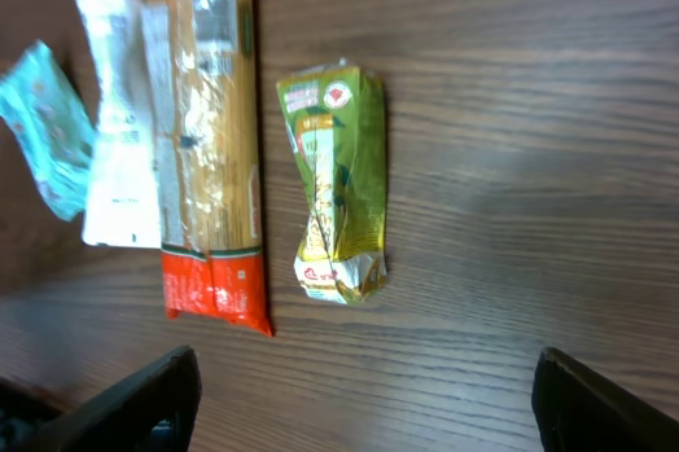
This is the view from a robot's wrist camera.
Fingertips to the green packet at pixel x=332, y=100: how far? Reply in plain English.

Straight-line range from the fingertips to the green packet at pixel x=332, y=100: 17 cm.

